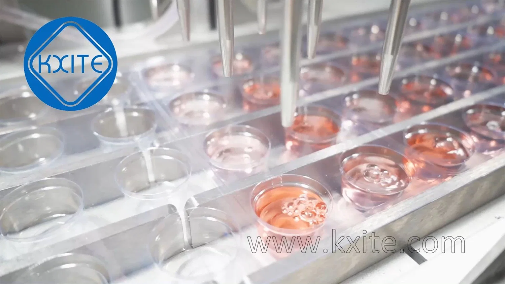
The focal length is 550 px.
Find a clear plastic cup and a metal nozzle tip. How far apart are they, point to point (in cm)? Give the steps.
Clear plastic cup: pixel (290, 208), depth ≈ 26.3 cm
Metal nozzle tip: pixel (288, 103), depth ≈ 20.4 cm
Offset across the image ≈ 4.6 cm
Depth offset = 26.3 − 20.4 = 5.9 cm
Straight-line distance = √(offset across the image² + depth offset²) = √(4.6² + 5.9²) = 7.5 cm
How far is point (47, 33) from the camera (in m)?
0.249
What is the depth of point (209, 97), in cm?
33.7
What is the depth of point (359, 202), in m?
0.264
